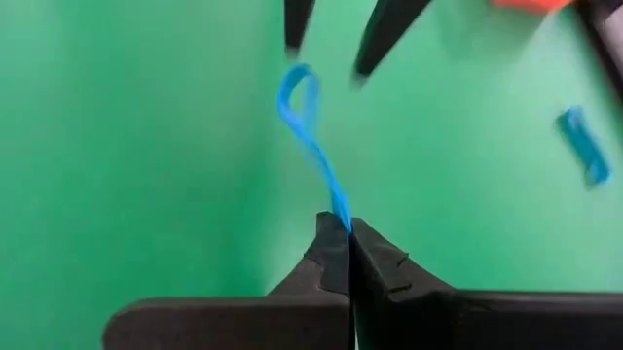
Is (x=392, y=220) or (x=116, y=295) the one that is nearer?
(x=116, y=295)

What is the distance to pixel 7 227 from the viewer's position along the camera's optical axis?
15.5 centimetres

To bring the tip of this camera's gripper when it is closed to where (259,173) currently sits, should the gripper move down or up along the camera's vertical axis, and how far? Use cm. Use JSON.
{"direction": "up", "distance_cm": 2.0}

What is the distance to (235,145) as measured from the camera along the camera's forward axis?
209 millimetres

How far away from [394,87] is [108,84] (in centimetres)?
21.5

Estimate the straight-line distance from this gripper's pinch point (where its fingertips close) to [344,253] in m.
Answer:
0.032

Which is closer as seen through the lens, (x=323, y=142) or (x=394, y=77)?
(x=323, y=142)

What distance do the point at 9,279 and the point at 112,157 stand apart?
74mm

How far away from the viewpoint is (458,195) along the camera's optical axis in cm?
24.4

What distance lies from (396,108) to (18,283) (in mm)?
261

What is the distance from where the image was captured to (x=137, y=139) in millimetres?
192

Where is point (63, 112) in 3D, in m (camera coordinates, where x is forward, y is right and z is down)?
(0.186, -0.150, -0.038)

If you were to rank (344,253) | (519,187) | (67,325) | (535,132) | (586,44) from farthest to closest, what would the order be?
(586,44)
(535,132)
(519,187)
(67,325)
(344,253)

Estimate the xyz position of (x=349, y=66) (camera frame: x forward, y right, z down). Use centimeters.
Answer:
(26.8, 2.9, -9.3)

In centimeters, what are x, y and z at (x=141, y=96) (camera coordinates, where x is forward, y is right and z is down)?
(20.4, -11.3, -5.1)

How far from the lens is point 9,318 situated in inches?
5.57

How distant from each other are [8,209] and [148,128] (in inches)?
3.11

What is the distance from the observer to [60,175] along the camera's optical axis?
17.1 cm

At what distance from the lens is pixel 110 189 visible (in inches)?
6.92

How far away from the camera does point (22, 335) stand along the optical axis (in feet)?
0.460

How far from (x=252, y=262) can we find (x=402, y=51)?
0.234 meters

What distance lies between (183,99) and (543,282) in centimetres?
29.0

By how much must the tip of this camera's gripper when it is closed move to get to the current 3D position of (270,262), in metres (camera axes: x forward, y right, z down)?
(0.075, -0.037, 0.032)

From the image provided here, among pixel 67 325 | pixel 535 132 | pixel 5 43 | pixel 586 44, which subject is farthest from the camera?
pixel 586 44

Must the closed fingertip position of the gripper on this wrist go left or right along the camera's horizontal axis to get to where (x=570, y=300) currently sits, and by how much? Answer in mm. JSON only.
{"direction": "right", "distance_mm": 18}

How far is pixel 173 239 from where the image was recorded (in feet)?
0.571

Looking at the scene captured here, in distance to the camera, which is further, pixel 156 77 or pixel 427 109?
pixel 427 109
